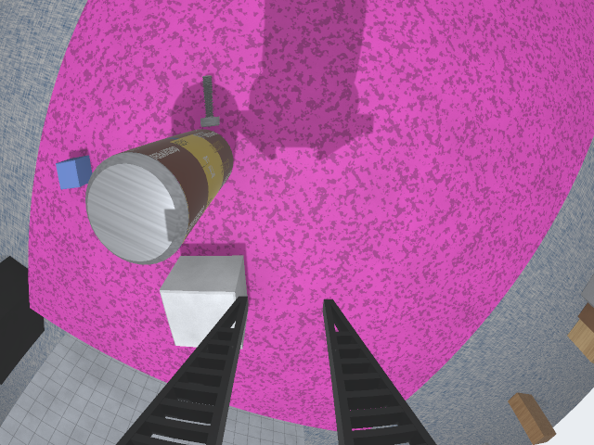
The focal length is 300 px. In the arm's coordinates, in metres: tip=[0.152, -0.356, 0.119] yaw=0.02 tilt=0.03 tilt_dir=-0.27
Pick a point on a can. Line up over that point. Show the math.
Can: pixel (156, 194)
Spot straight below the gripper: (283, 199)
Gap right in the picture ~ -0.053 m
Gap up in the picture ~ 0.043 m
Picture right, in the arm's axes = (cos(yaw), sin(yaw)) = (cos(0.02), sin(0.02)) = (1.000, 0.020)
Picture up, in the arm's axes = (-sin(yaw), cos(yaw)) = (-0.020, 1.000)
Move = gap right * picture right + gap up * picture up = -0.053 * (1.000, 0.020) + 0.043 * (-0.020, 1.000) = (-0.054, 0.042) m
New position = tip + move = (0.152, -0.356) + (-0.054, 0.042) = (0.098, -0.314) m
Distance to move = sqrt((-0.054)**2 + 0.042**2) = 0.068 m
Lined up already (within 0.02 m)? 0.068 >= 0.02, so no
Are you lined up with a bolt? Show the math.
Bolt: pixel (209, 104)
Spot straight below the gripper: (283, 199)
Gap right in the picture ~ -0.059 m
Gap up in the picture ~ 0.080 m
Picture right, in the arm's axes = (cos(yaw), sin(yaw)) = (cos(0.02), sin(0.02)) = (1.000, 0.020)
Picture up, in the arm's axes = (-sin(yaw), cos(yaw)) = (-0.020, 1.000)
Move = gap right * picture right + gap up * picture up = -0.059 * (1.000, 0.020) + 0.080 * (-0.020, 1.000) = (-0.061, 0.079) m
New position = tip + move = (0.152, -0.356) + (-0.061, 0.079) = (0.091, -0.277) m
Distance to move = sqrt((-0.061)**2 + 0.079**2) = 0.100 m
Lined up (within 0.02 m)? 0.100 >= 0.02, so no
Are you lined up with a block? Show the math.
Block: pixel (74, 171)
Spot straight below the gripper: (283, 199)
Gap right in the picture ~ -0.184 m
Gap up in the picture ~ 0.033 m
Picture right, in the arm's axes = (cos(yaw), sin(yaw)) = (cos(0.02), sin(0.02)) = (1.000, 0.020)
Picture up, in the arm's axes = (-sin(yaw), cos(yaw)) = (-0.020, 1.000)
Move = gap right * picture right + gap up * picture up = -0.184 * (1.000, 0.020) + 0.033 * (-0.020, 1.000) = (-0.185, 0.029) m
New position = tip + move = (0.152, -0.356) + (-0.185, 0.029) = (-0.033, -0.327) m
Distance to move = sqrt((-0.185)**2 + 0.029**2) = 0.187 m
Lined up (within 0.02 m)? 0.187 >= 0.02, so no
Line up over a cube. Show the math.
Cube: pixel (201, 295)
Spot straight below the gripper: (283, 199)
Gap right in the picture ~ -0.061 m
Gap up in the picture ~ -0.059 m
Picture right, in the arm's axes = (cos(yaw), sin(yaw)) = (cos(0.02), sin(0.02)) = (1.000, 0.020)
Picture up, in the arm's axes = (-sin(yaw), cos(yaw)) = (-0.020, 1.000)
Move = gap right * picture right + gap up * picture up = -0.061 * (1.000, 0.020) + (-0.059) * (-0.020, 1.000) = (-0.060, -0.060) m
New position = tip + move = (0.152, -0.356) + (-0.060, -0.060) = (0.092, -0.416) m
Distance to move = sqrt((-0.060)**2 + (-0.060)**2) = 0.085 m
Lined up already (within 0.02 m)? 0.085 >= 0.02, so no
